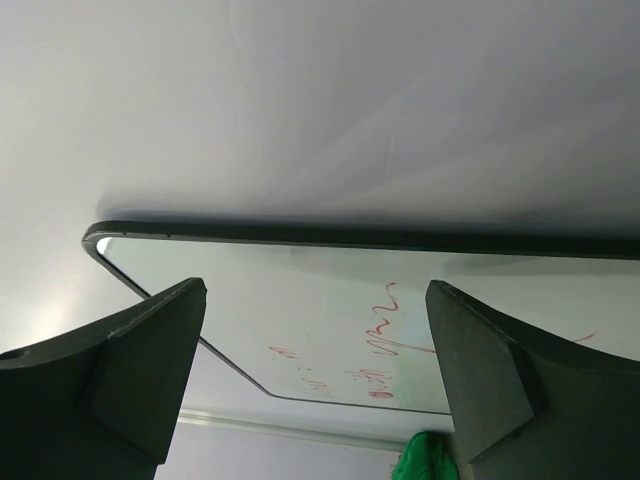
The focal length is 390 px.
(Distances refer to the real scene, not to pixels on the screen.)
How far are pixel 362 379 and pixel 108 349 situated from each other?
0.312 m

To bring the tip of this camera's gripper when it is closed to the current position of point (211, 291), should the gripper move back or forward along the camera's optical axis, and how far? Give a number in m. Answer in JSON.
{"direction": "forward", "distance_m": 0.063}

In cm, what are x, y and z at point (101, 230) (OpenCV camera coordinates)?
(-9.2, -0.4, 16.2)

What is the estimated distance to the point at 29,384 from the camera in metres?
0.061

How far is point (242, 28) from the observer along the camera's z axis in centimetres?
8.7

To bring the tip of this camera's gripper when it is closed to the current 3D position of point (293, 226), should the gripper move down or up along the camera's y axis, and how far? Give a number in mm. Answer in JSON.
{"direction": "up", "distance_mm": 23}

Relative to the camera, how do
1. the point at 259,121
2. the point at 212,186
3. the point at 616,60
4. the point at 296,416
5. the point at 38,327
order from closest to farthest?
the point at 616,60
the point at 259,121
the point at 212,186
the point at 38,327
the point at 296,416

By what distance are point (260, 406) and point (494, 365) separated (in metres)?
0.656

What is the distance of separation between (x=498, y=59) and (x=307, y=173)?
2.46 inches

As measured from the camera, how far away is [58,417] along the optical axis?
0.222 ft

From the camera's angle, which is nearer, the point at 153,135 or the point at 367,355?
the point at 153,135

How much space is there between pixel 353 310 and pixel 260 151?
0.120m

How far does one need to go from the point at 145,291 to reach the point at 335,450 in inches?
31.59

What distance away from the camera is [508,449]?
8.5 centimetres

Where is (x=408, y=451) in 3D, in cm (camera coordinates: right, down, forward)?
(14.4, 35.0, 64.3)

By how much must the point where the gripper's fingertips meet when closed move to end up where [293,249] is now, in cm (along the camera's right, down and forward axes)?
(-0.9, -1.4, 1.2)

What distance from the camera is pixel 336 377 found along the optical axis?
0.372 m

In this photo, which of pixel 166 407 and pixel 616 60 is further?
pixel 166 407

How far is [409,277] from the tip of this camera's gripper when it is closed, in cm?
4.8

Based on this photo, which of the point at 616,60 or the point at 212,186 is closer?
the point at 616,60

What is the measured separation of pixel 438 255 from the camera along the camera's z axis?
0.153 m

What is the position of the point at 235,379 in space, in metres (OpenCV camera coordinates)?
(-0.104, 0.169, 0.471)

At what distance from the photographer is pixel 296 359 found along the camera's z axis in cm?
32.5

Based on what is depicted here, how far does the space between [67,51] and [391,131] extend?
0.281 feet

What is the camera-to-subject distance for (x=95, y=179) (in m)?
0.143

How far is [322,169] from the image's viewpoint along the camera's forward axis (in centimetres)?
12.4

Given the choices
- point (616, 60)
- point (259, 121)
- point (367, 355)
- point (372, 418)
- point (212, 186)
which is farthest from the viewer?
point (372, 418)
